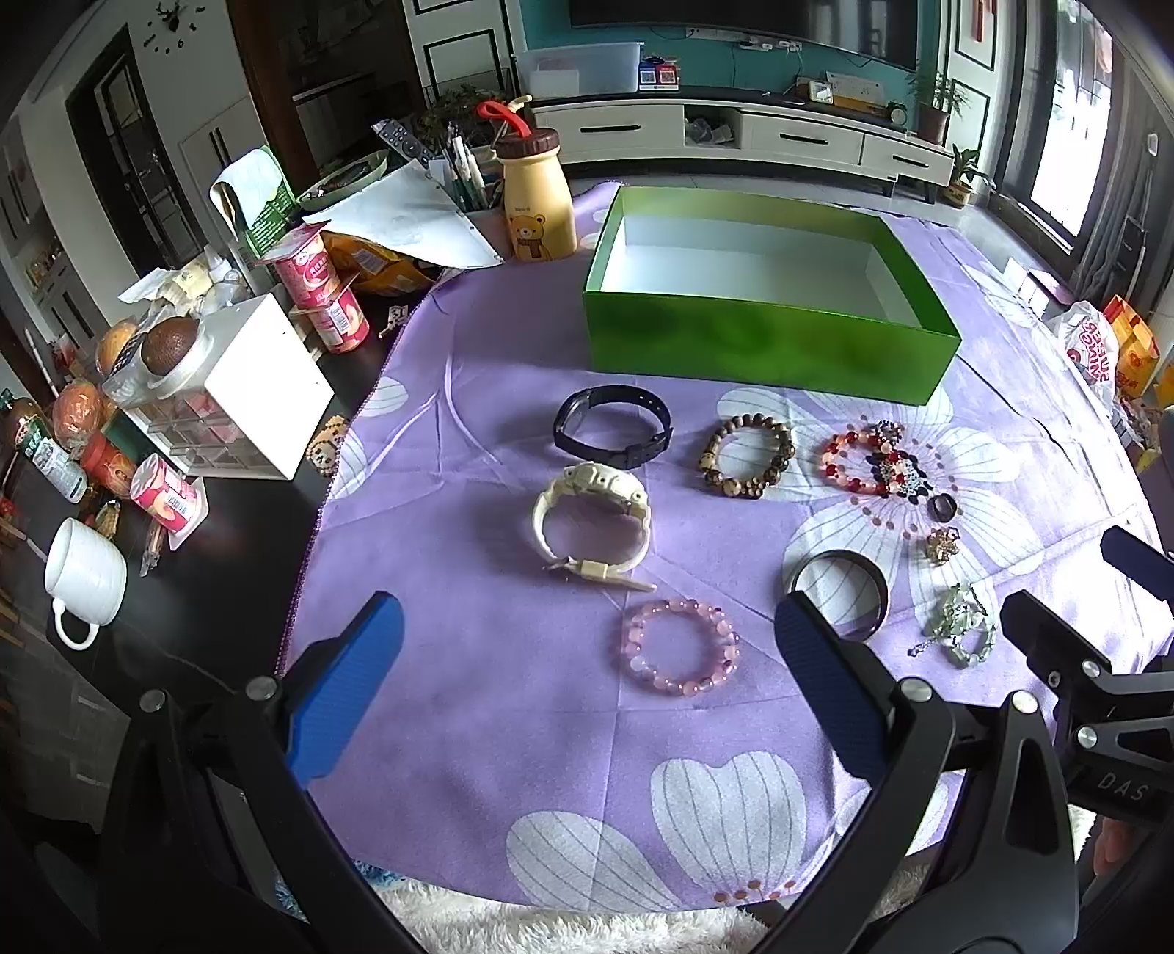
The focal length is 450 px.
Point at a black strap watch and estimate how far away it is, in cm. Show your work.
Location: (580, 402)
Endpoints: (559, 409), (669, 439)
Span in the image = sqrt((669 - 559)^2 + (439 - 409)^2) = 114 px
Actual span ≈ 7.0 cm
Distance = focal length * actual span / span in the image = 450 * 7.0 / 114 = 27.6 cm
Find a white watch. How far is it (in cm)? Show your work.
Location: (605, 481)
Endpoints: (588, 580), (609, 466)
Span in the image = sqrt((609 - 588)^2 + (580 - 466)^2) = 116 px
Actual span ≈ 6.0 cm
Distance = focal length * actual span / span in the image = 450 * 6.0 / 116 = 23.3 cm
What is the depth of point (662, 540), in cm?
25.3
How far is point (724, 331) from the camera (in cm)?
27.8
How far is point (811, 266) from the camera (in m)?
0.399
